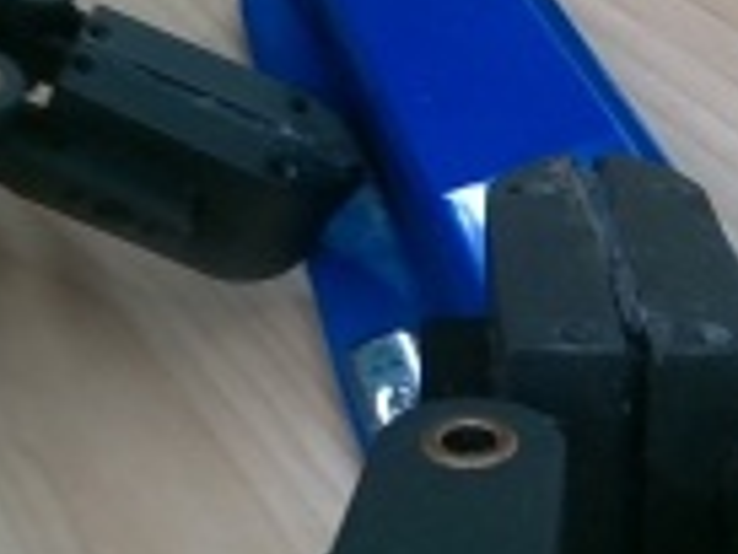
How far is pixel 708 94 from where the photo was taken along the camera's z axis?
183mm

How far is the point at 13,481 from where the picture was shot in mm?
169

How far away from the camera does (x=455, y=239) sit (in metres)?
0.139

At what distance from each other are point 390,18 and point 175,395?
0.203 ft

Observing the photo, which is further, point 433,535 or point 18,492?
point 18,492

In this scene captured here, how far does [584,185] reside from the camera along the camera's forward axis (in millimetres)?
96

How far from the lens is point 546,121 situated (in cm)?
14.9

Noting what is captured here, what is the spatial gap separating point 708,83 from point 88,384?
0.106 metres

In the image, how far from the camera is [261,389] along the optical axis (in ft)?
0.556

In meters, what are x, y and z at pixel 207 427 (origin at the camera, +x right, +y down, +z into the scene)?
(-0.022, 0.021, 0.168)

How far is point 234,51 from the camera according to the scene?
20.7cm

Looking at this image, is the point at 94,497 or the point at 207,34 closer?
the point at 94,497

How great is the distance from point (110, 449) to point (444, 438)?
0.342 feet

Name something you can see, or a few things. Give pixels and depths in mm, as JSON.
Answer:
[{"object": "stapler", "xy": [444, 67], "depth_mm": 160}]

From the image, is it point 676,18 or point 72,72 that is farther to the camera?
point 676,18

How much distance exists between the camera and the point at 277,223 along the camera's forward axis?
154 mm

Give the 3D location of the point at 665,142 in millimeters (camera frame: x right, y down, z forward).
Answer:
(47, -21, 180)
